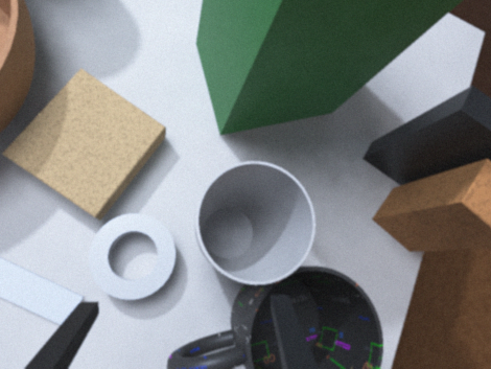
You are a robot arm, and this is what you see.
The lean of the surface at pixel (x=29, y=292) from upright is 90 deg.
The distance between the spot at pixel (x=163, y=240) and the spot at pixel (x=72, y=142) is 9.0 centimetres.
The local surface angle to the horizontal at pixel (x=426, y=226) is 90 deg.
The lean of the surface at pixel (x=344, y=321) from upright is 4 deg.
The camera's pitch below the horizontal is 74 deg.
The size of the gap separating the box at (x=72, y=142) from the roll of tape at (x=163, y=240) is 0.7 centimetres.
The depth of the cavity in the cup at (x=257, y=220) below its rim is 9.1 centimetres.
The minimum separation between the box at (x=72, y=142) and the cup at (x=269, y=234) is 5.6 centimetres.
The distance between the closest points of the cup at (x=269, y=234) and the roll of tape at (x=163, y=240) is 1.7 centimetres.
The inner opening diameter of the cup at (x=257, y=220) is 6.0 centimetres.
